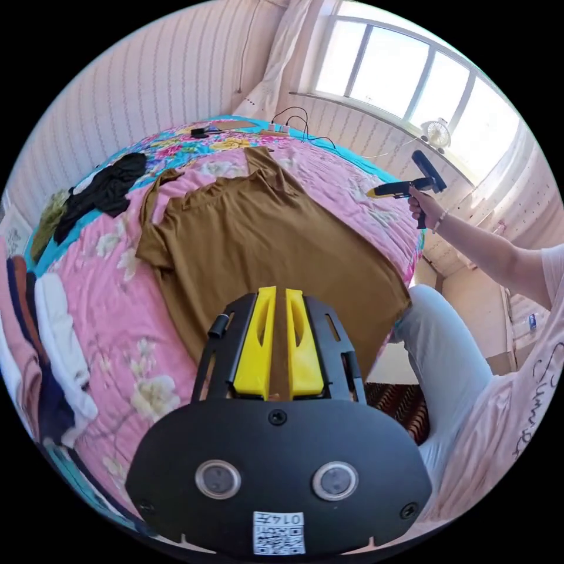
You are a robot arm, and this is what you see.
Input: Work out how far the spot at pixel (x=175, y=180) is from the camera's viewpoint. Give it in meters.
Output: Roughly 0.409 meters
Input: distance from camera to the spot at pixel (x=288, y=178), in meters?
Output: Roughly 0.463 meters
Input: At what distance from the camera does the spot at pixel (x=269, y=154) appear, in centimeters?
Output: Roughly 54.3 centimeters
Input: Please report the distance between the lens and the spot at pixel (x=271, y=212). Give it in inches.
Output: Roughly 15.0 inches
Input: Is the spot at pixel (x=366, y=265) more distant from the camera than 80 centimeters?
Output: No
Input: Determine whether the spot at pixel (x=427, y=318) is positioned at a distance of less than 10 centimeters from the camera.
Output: No
